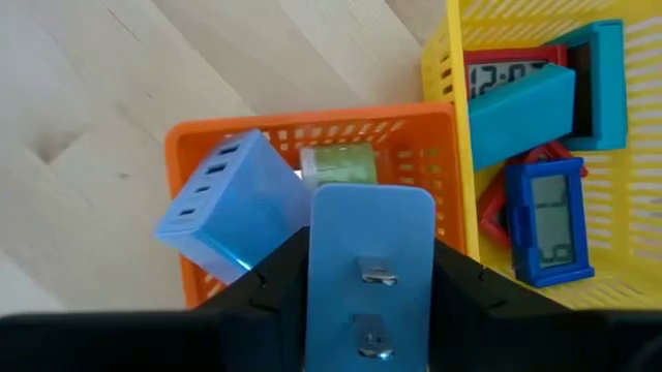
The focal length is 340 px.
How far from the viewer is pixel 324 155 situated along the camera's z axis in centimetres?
14.8

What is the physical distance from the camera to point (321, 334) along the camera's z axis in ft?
0.250

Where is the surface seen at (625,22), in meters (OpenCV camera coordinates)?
(0.142, -0.078, 0.160)

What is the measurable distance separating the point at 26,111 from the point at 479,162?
22.6 cm

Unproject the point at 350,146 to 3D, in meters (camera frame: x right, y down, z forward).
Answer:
(0.009, -0.017, 0.150)

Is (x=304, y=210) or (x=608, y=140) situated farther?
(x=608, y=140)

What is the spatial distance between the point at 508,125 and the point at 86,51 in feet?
0.691

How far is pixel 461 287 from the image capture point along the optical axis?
0.066 m

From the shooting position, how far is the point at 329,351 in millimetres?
77

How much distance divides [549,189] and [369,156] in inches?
3.71

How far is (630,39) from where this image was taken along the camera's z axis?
0.161 metres

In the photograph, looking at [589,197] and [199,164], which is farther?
[589,197]

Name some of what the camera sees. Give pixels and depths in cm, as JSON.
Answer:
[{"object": "lavender multi-port block", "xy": [222, 218], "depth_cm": 10.3}, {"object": "orange bin", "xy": [191, 146], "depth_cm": 12.6}, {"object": "lavender plug block", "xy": [369, 221], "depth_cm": 7.5}]

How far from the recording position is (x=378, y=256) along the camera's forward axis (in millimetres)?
76

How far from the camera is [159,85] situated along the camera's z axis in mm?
172

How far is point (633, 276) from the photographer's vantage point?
0.167 m

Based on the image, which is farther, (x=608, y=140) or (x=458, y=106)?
(x=608, y=140)

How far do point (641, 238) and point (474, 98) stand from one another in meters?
0.111
